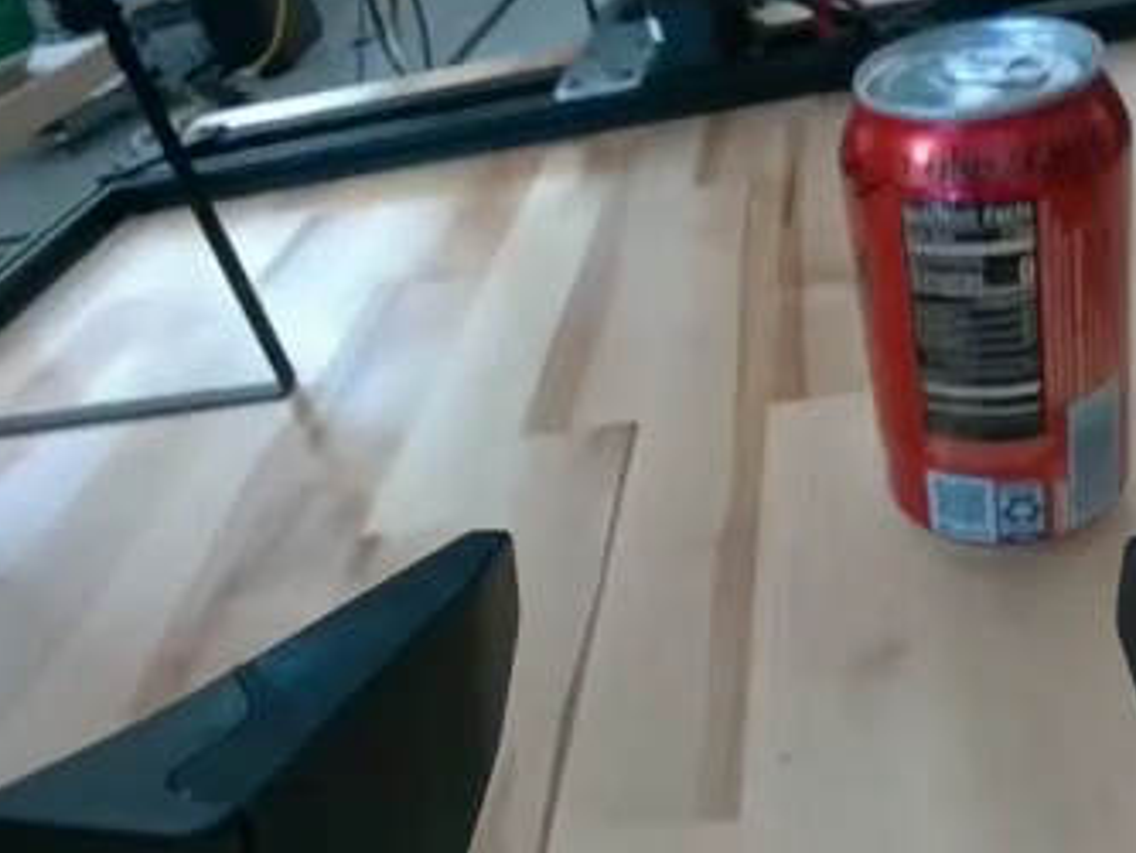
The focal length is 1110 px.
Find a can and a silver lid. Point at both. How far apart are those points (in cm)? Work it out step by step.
Can: pixel (987, 151), depth ≈ 22.2 cm
Silver lid: pixel (987, 69), depth ≈ 23.6 cm
Gap across the image ≈ 2.1 cm
Depth gap = 23.6 - 22.2 = 1.4 cm
Straight-line distance = √(gap across the image² + depth gap²) = √(2.1² + 1.4²) = 2.5 cm
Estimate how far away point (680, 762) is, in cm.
25.7
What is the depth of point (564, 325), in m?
0.44
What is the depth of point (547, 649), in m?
0.30
